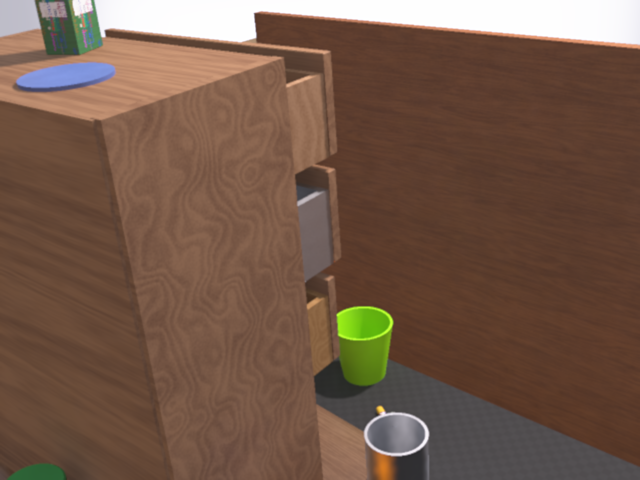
Operator: Camera-to-cup near (364,353) range?
Robot: 1.086m
Operator: Which one is less deep in the scene, the mug near (397,440) or the coaster near (66,77)?
Robot: The coaster
Operator: Find the distance between point (234,344) and the camera.
Robot: 0.754m
Operator: Which is at a greater distance from the camera, point (210,478) or point (375,338)?
Robot: Point (375,338)
Operator: How much further from the lens than point (48,73) is point (329,446)?
Robot: 0.299m
Operator: Which one is deeper in the image, point (246,328) or point (517,236)?
Robot: Point (517,236)
